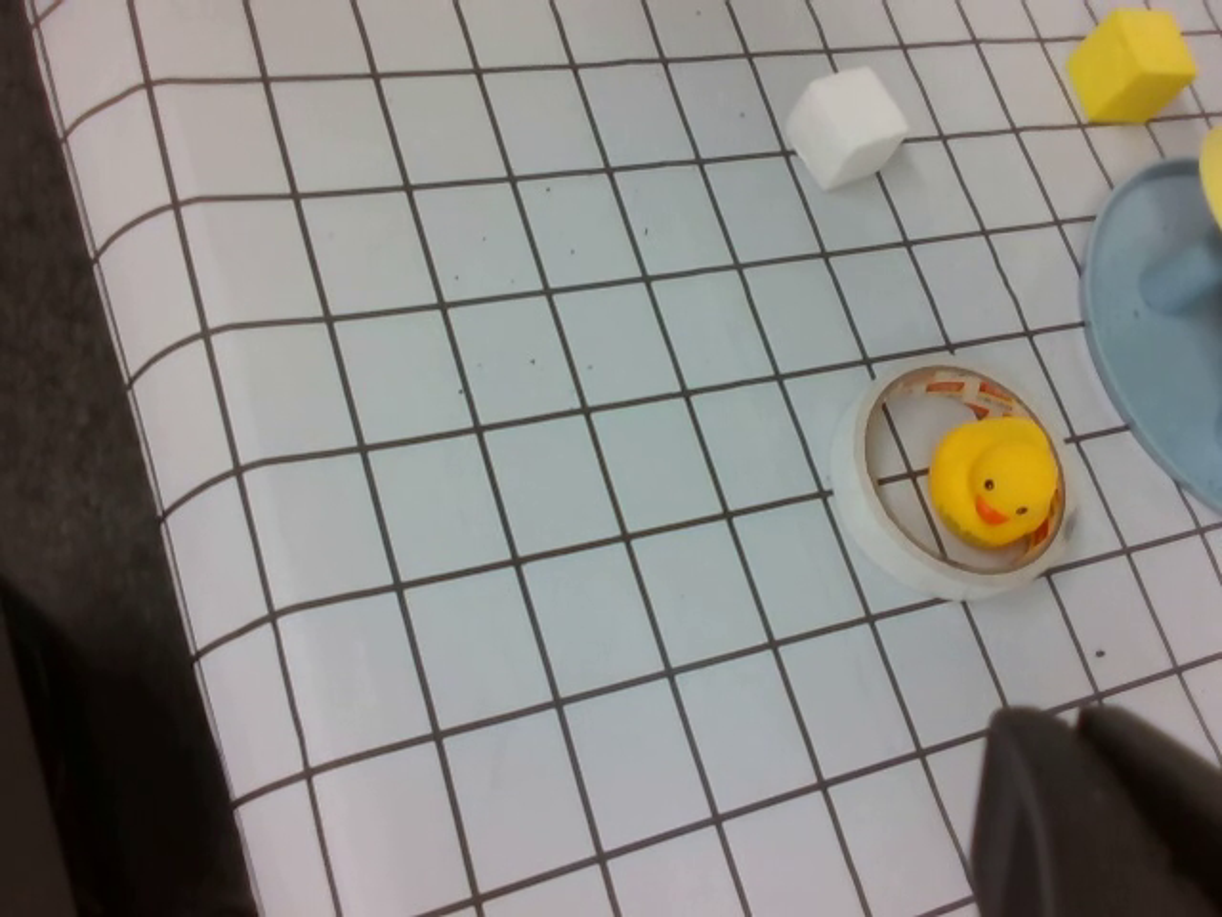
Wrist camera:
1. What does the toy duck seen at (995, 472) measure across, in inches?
1.6
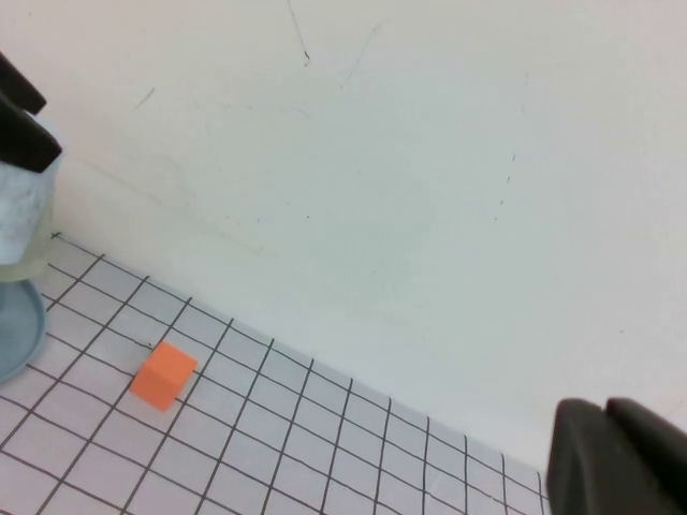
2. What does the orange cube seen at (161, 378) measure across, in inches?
1.3
